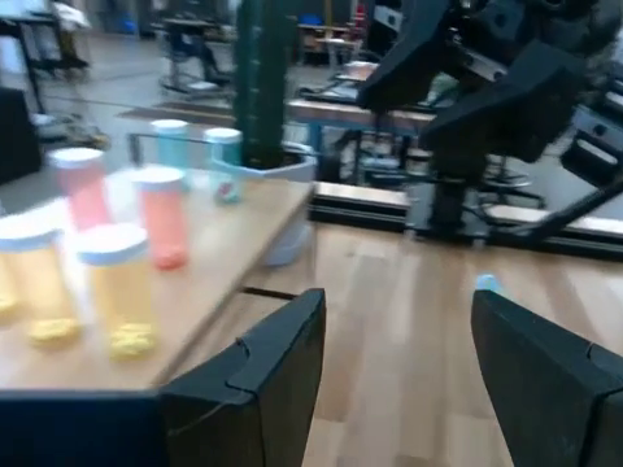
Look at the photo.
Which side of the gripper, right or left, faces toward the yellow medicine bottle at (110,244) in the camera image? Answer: left
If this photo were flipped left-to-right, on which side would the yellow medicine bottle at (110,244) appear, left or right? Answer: right
